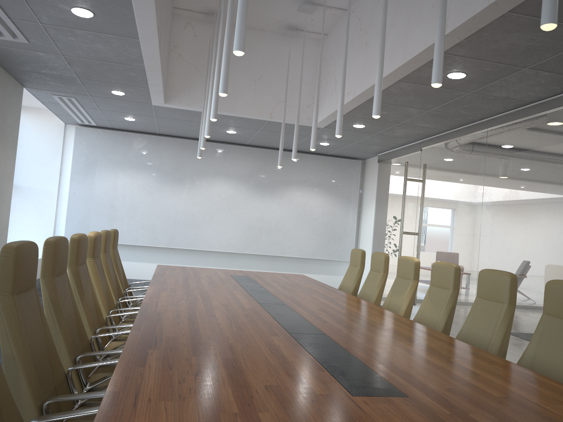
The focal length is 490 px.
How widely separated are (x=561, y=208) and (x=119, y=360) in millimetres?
5368

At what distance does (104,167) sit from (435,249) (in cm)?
710

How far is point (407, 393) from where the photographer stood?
2.20 metres

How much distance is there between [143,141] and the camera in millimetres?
10857

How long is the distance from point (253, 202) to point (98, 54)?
19.5 ft

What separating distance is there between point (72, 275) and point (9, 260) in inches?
63.7

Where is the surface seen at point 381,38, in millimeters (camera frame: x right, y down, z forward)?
(867, -1497, 4234)

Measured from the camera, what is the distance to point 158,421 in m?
1.66

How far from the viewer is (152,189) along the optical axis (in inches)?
428

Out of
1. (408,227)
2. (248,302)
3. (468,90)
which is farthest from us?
(408,227)

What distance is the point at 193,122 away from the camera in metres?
9.42

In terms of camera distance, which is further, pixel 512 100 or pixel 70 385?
pixel 512 100

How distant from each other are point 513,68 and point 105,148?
8389 mm

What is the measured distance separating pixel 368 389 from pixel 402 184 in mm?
8074

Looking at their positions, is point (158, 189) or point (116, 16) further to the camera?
point (158, 189)

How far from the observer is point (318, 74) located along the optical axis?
20.3 ft

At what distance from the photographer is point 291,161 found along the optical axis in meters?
11.6

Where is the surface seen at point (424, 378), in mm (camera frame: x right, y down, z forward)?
(724, 850, 2466)

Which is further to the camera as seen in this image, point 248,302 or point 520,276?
point 520,276

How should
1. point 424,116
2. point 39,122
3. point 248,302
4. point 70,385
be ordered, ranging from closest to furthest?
point 70,385 < point 248,302 < point 424,116 < point 39,122

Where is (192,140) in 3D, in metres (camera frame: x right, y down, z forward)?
(-2.03, -1.61, 11.09)

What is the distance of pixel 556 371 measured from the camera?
322cm

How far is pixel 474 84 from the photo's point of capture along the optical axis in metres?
5.78
